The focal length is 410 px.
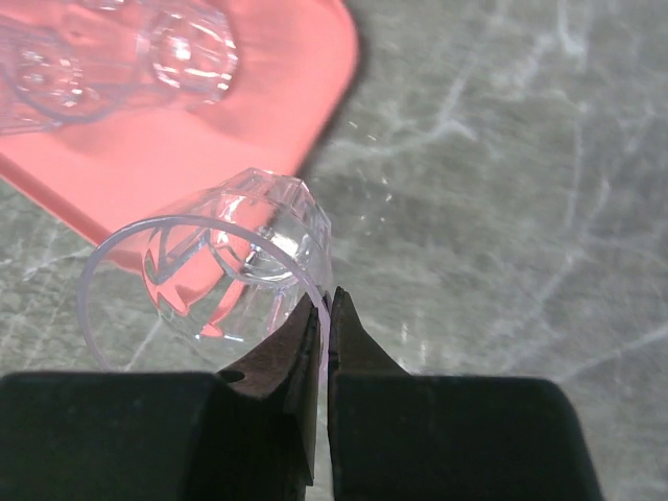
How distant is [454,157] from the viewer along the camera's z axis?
232 millimetres

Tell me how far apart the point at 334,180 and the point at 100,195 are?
173 mm

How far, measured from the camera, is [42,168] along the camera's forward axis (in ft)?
0.975

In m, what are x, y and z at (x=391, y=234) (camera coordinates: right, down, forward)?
(0.031, -0.009, 0.252)

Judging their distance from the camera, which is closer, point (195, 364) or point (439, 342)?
point (439, 342)

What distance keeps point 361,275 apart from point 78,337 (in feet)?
0.825

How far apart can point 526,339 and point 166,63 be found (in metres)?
0.281

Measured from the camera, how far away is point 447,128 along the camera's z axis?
22.8 cm

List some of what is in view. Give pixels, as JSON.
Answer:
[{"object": "held glass", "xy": [224, 266]}]

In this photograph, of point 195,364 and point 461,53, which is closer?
point 461,53

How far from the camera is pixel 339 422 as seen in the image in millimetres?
31

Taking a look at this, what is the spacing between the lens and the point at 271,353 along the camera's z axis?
88mm

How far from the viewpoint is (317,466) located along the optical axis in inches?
2.56

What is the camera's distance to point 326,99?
0.767 feet

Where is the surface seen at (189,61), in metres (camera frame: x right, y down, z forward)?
(-0.093, -0.115, 0.249)

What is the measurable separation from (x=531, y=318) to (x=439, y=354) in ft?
0.199

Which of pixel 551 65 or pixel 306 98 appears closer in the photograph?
pixel 551 65

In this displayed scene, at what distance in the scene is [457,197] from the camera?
9.35 inches
